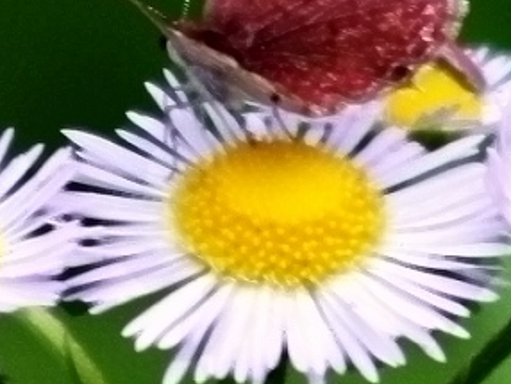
<question>How far does the yellow pollen disc at (x=277, y=213) lie from the point of view of this shot? Answer in a sentence.</question>
<answer>The distance between the lens and the yellow pollen disc at (x=277, y=213) is 9.7 cm.</answer>
